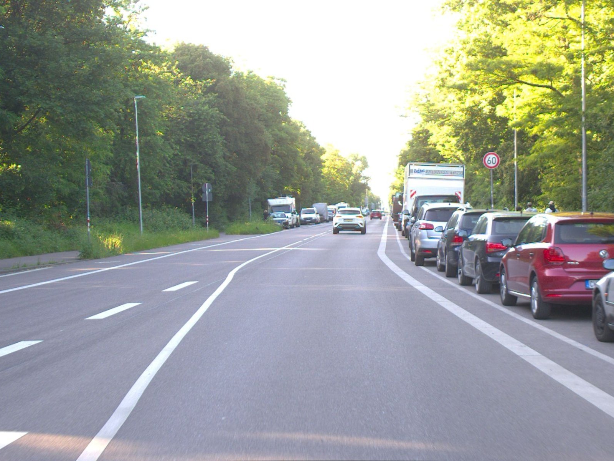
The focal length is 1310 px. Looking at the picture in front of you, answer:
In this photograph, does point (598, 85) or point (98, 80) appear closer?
point (598, 85)

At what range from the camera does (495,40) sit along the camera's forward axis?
7400 cm

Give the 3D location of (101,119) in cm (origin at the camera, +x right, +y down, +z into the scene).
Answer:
(-968, -519, 6195)

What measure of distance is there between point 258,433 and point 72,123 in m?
60.0

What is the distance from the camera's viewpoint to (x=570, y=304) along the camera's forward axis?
693 inches

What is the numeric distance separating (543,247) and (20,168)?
37241 millimetres

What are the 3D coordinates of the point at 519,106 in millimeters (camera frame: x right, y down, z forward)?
(11057, -6392, 68220)

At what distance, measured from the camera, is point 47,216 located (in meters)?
59.5

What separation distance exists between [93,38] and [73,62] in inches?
125

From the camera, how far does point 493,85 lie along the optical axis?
6143cm

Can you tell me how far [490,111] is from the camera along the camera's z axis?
74028mm

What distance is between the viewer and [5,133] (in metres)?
57.9

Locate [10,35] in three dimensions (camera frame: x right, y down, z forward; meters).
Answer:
(-12.82, -8.38, 57.05)

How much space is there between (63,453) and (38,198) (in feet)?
171

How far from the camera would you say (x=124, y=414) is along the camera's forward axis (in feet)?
31.6

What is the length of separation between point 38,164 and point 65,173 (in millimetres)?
1660

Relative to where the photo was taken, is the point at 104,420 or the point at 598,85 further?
the point at 598,85

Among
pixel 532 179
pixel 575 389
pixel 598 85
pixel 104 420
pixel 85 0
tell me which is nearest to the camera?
pixel 104 420

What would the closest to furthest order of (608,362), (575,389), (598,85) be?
(575,389)
(608,362)
(598,85)

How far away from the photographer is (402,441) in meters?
8.54

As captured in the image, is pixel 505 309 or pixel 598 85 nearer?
pixel 505 309

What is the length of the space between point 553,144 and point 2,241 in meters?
31.6

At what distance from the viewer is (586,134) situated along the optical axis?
184 feet
